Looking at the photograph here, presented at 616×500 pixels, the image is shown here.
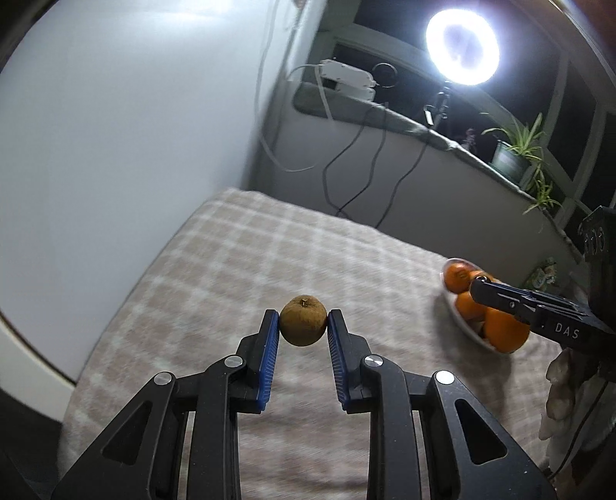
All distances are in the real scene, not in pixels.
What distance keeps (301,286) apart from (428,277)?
20.9 centimetres

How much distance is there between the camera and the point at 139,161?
6.32 inches

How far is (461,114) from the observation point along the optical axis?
952 mm

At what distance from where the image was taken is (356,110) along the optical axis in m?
0.478

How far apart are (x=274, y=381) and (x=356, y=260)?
0.193 metres

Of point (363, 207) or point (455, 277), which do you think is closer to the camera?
point (455, 277)

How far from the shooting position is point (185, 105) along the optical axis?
0.192m

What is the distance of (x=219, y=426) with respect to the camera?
4.9cm

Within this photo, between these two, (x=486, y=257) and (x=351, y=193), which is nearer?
(x=351, y=193)

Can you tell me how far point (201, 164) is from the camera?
11.32 inches

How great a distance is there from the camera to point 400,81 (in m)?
1.065

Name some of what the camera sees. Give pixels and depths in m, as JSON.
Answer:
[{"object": "windowsill", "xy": [408, 125], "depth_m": 0.480}]

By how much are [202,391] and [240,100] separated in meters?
0.408

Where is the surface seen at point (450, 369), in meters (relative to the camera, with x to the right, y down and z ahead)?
(0.164, 0.128, 0.206)

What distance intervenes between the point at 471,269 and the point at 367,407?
36.6cm

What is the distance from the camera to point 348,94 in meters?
0.493

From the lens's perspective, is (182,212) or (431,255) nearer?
(182,212)

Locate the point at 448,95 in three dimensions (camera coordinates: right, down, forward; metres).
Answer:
(0.446, -0.495, 0.505)
